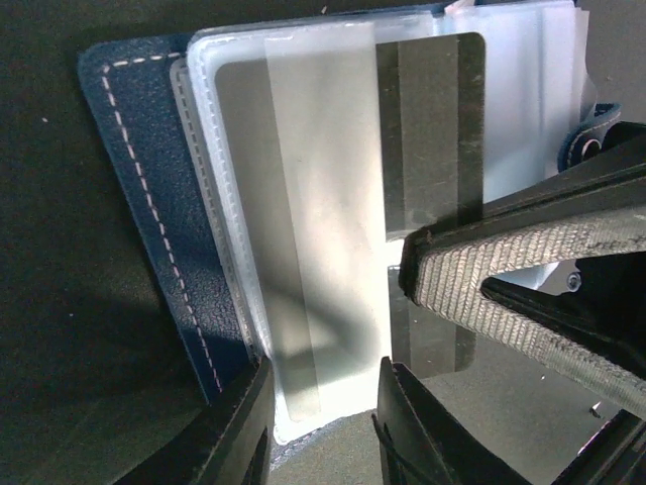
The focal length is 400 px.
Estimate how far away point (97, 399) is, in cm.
8.0
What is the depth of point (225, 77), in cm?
7.1
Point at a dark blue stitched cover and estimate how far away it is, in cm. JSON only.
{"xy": [151, 182], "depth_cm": 7.4}
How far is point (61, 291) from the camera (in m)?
0.072
